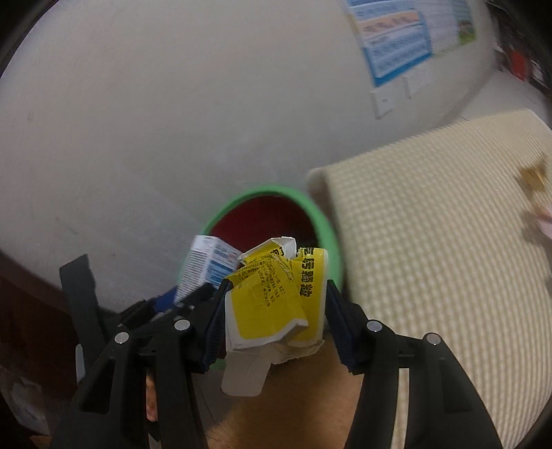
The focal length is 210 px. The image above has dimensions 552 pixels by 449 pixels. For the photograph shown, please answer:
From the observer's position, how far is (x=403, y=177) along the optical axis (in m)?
0.236

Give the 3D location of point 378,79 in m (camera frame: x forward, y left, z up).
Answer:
(0.418, -0.279, 0.424)

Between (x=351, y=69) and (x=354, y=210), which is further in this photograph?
(x=351, y=69)

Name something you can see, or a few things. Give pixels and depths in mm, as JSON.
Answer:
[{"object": "crumpled yellow carton", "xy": [273, 304], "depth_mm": 98}]

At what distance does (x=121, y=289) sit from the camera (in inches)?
19.55

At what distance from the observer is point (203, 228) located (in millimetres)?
504

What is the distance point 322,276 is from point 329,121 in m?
0.473

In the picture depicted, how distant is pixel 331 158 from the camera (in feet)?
1.772

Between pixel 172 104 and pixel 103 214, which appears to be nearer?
pixel 172 104

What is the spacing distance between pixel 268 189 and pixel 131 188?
0.298m

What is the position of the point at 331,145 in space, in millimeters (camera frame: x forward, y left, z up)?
(512, -144, 230)

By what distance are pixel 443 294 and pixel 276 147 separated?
0.426 m

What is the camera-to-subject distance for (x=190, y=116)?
0.329m

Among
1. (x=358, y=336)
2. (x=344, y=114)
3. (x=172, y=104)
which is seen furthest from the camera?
(x=344, y=114)

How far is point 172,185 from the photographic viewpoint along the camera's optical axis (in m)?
0.402

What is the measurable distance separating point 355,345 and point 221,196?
45.3cm

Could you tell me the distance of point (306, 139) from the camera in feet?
1.538

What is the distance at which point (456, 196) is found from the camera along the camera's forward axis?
18.6cm
